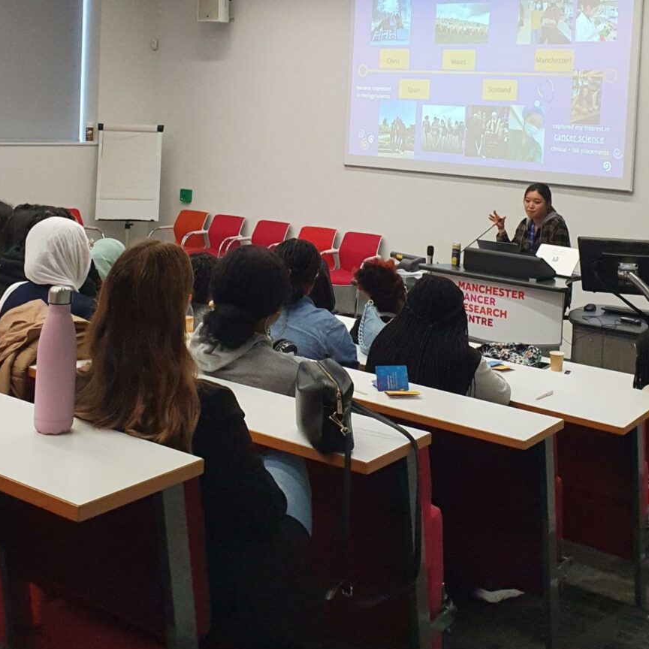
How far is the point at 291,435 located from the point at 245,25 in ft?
22.5

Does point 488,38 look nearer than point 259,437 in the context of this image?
No

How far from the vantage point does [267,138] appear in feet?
27.4

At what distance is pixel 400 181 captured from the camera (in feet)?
24.8

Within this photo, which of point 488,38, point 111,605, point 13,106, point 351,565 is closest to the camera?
point 111,605

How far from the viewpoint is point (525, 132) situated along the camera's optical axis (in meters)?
6.86

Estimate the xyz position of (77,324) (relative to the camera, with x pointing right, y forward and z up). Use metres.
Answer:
(-0.66, 2.62, 0.00)

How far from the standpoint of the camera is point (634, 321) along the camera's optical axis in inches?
200

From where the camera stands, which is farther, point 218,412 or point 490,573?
point 490,573

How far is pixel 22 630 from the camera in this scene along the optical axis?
206 cm

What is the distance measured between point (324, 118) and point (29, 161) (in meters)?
2.47

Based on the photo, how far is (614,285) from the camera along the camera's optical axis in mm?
4866

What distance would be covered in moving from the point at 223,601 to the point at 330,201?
628cm

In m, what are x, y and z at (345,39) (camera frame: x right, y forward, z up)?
(0.17, 7.76, 2.28)

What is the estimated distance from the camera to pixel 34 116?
838cm

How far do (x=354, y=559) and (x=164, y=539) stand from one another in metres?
0.83

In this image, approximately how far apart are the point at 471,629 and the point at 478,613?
5.0 inches

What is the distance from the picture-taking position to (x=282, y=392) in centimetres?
259

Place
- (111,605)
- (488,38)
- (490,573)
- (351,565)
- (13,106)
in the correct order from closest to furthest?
(111,605), (351,565), (490,573), (488,38), (13,106)

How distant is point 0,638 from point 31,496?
0.72 m

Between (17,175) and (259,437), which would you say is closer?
(259,437)

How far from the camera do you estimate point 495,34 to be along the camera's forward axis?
6925 mm

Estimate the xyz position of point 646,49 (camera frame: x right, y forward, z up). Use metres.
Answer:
(2.11, 6.31, 1.81)
